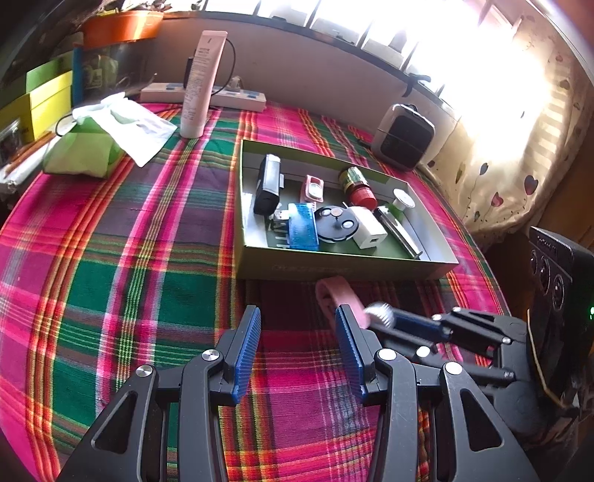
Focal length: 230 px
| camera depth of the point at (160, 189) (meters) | 0.18 |
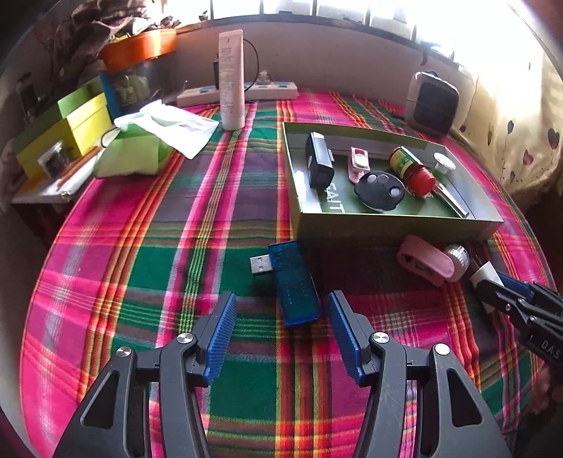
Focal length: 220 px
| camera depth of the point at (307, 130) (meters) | 0.22 |
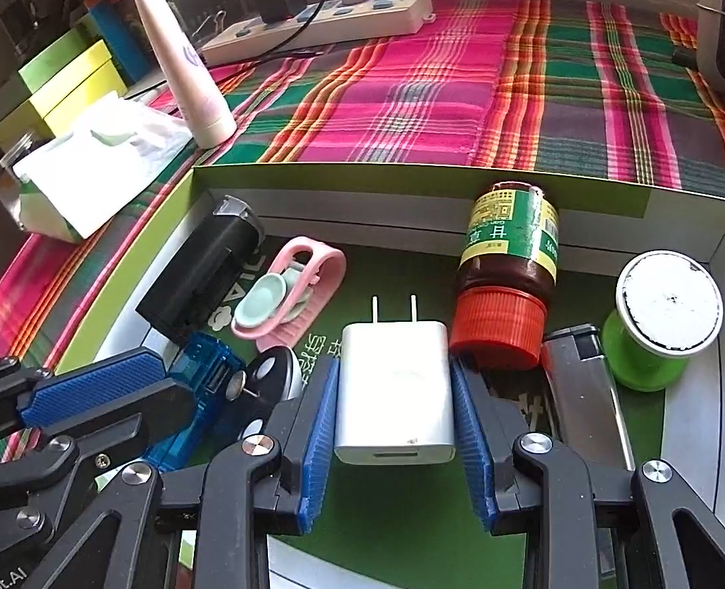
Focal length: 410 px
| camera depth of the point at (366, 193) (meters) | 0.16 |
